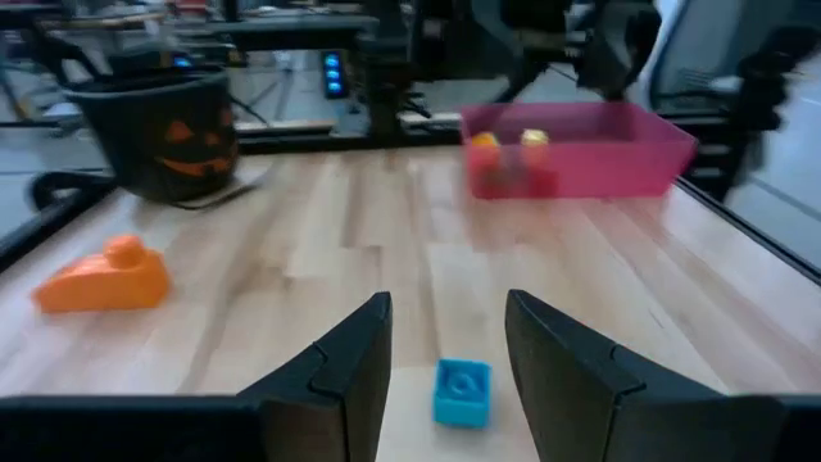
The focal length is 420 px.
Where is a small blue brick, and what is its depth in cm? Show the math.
Position in the image: (463, 376)
Endpoints: (459, 424), (465, 360)
Span in the image = √((465 − 459)² + (424 − 360)²) = 64 px
True span ≈ 3.6 cm
Distance = focal length × true span ÷ span in the image = 420 × 3.6 ÷ 64 = 23.6 cm
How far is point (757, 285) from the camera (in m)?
0.343
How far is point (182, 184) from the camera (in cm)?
48.3
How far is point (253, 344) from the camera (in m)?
0.303
